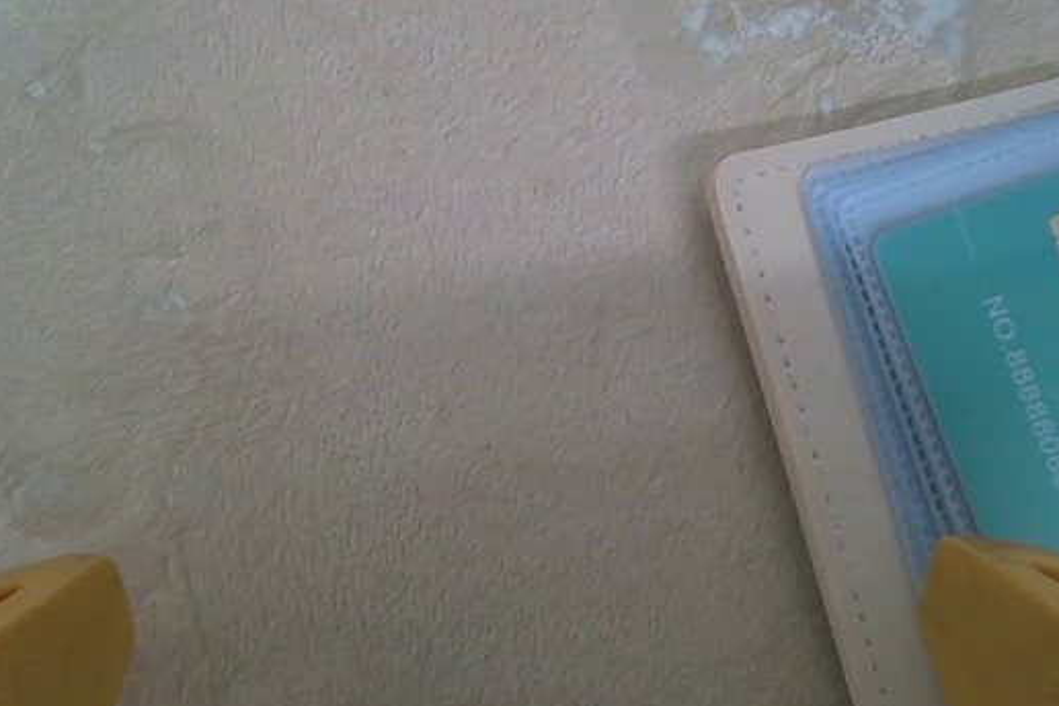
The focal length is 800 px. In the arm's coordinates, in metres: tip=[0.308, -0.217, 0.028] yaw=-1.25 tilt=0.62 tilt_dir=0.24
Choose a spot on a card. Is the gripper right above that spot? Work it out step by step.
Card: at (1051, 376)
Going straight down, the gripper lands at: (510, 562)
Gap right in the image ≈ 0.068 m
Gap up in the image ≈ 0.025 m
Image right, in the arm's axes = (cos(yaw), sin(yaw)) = (cos(-1.25), sin(-1.25)) = (0.315, -0.949)
Image up, in the arm's axes = (-sin(yaw), cos(yaw)) = (0.949, 0.315)
Move = gap right × image right + gap up × image up = 0.068 × (0.315, -0.949) + 0.025 × (0.949, 0.315) = (0.045, -0.057) m
Goal = tip + move = (0.308, -0.217) + (0.045, -0.057) = (0.353, -0.274) m
Distance to move = √(0.045² + (-0.057)²) = 0.073 m
Lined up (within 0.02 m)? 0.073 ≥ 0.02, so no
